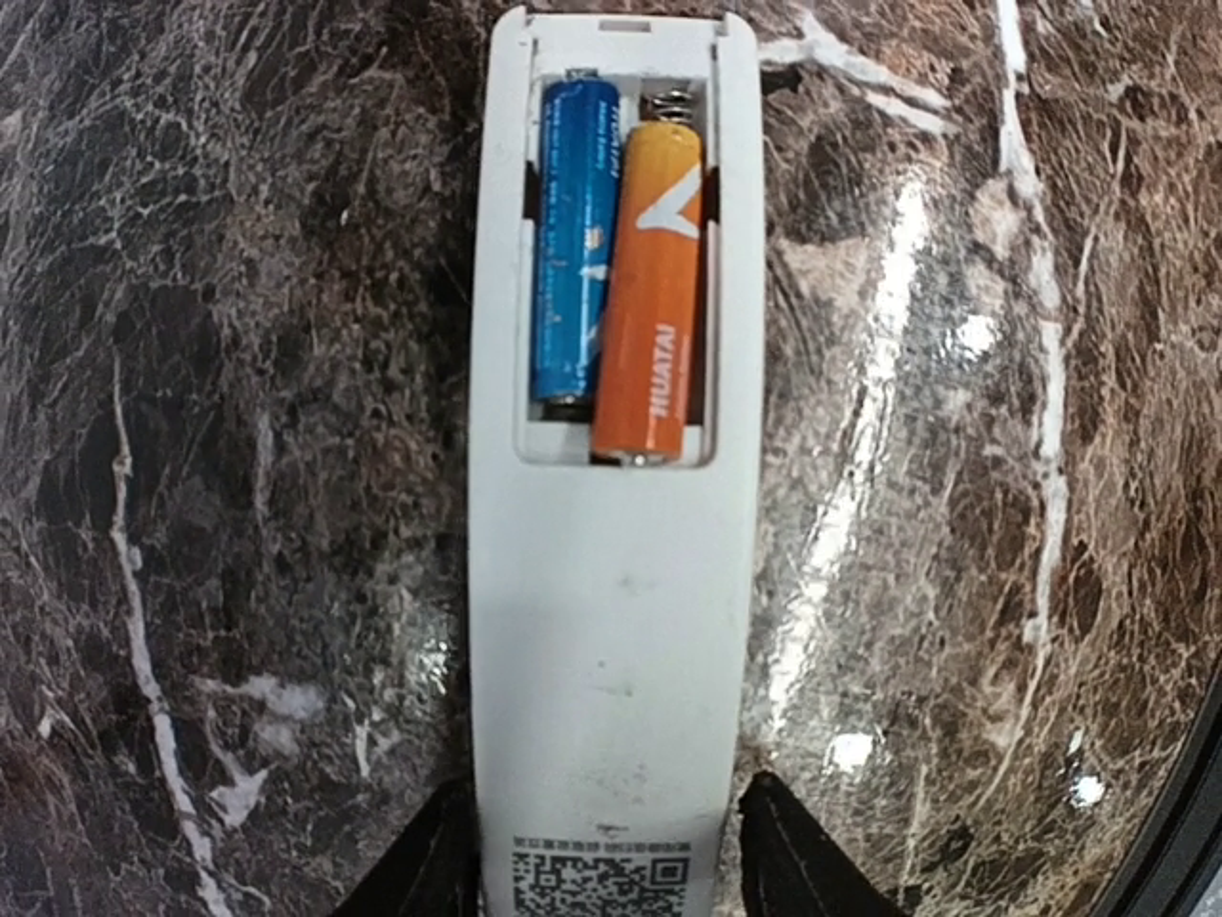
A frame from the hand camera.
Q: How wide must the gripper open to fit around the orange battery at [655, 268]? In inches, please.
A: Just about 0.4 inches.
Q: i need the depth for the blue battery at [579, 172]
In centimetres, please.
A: Depth: 7.5 centimetres.
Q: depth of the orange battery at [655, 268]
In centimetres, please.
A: That's 7.3 centimetres.
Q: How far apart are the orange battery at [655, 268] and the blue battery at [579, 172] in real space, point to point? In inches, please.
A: Best guess: 0.6 inches.
